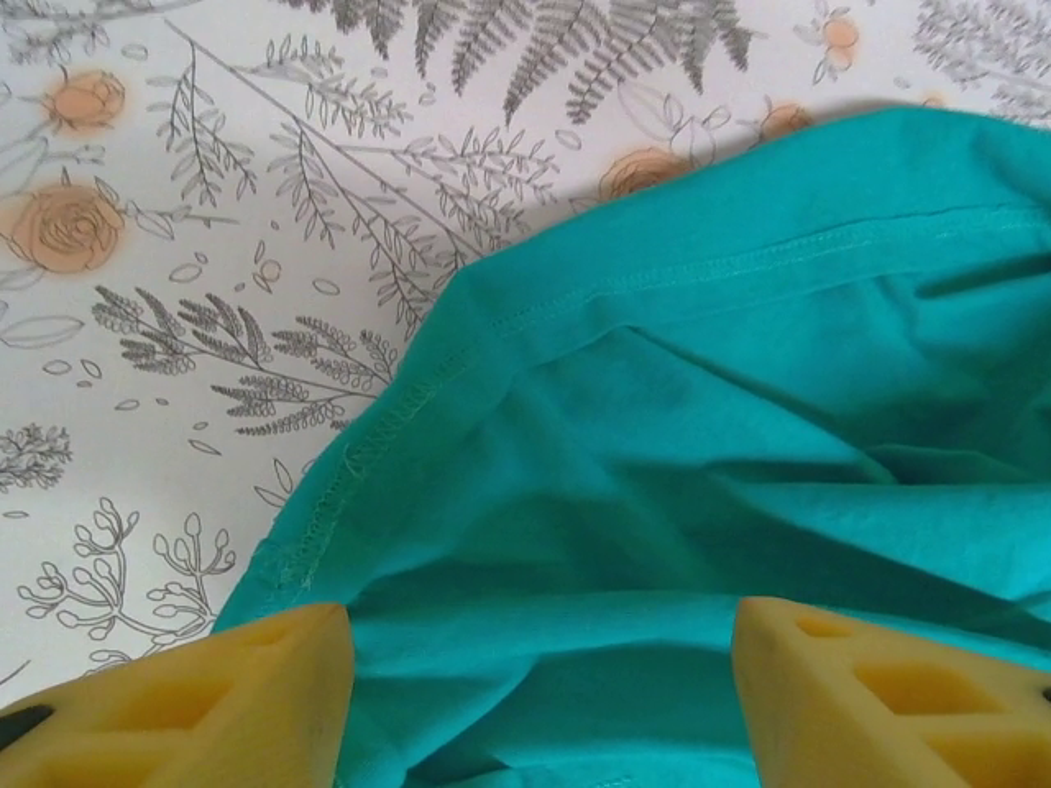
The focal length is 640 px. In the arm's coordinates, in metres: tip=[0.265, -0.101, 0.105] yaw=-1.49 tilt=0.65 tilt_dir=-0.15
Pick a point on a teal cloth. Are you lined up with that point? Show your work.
Teal cloth: at (764, 376)
Spot straight below the gripper: (491, 576)
Gap right in the image ≈ 0.085 m
Gap up in the image ≈ 0.056 m
Image right, in the arm's axes = (cos(yaw), sin(yaw)) = (cos(-1.49), sin(-1.49)) = (0.081, -0.997)
Image up, in the arm's axes = (-sin(yaw), cos(yaw)) = (0.997, 0.081)
Move = gap right × image right + gap up × image up = 0.085 × (0.081, -0.997) + 0.056 × (0.997, 0.081) = (0.063, -0.080) m
Goal = tip + move = (0.265, -0.101) + (0.063, -0.080) = (0.328, -0.181) m
Distance to move = √(0.063² + (-0.080)²) = 0.102 m
Lined up (within 0.02 m)? 0.102 ≥ 0.02, so no
